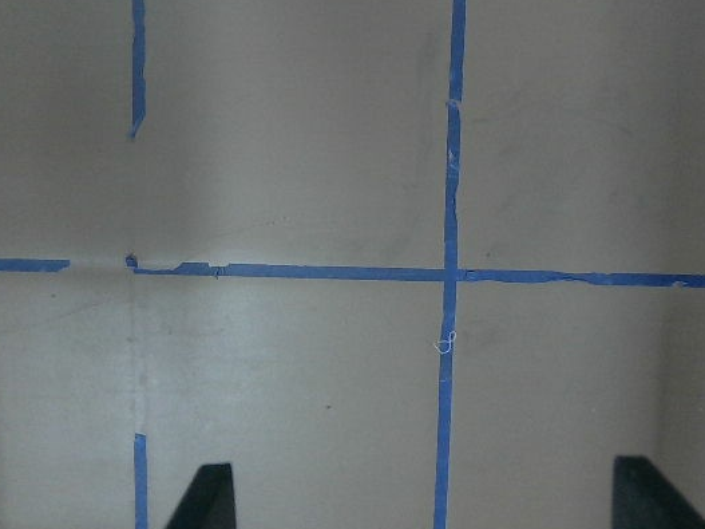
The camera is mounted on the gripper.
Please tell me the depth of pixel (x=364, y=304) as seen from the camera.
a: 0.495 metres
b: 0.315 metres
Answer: a
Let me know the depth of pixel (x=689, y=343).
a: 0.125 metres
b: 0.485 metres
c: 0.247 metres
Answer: b
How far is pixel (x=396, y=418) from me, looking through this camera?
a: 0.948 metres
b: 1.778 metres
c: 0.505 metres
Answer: c
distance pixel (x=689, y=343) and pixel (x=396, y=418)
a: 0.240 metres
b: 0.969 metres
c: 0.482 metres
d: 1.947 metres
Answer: a
